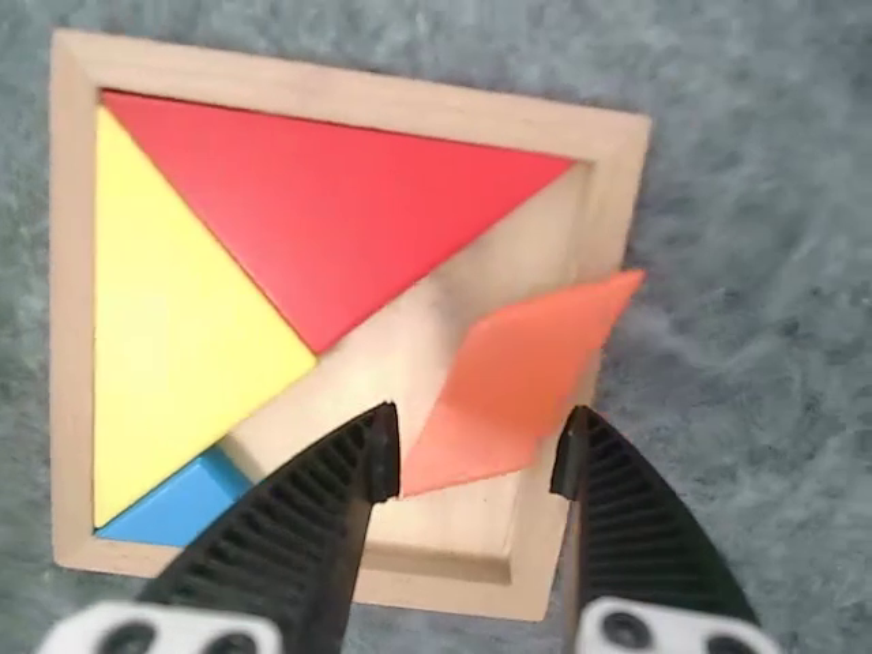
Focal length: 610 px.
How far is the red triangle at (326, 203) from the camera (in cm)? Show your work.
Actual size ≈ 4.6 cm
Opposite edges: (306, 342), (338, 125)
Size in the image = √((338 − 306)² + (342 − 125)²) = 219 px
Depth = focal length × actual size ÷ size in the image = 610 × 4.6 ÷ 219 = 12.8 cm
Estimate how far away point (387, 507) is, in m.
0.15
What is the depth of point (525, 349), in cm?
12.7
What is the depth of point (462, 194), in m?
0.13
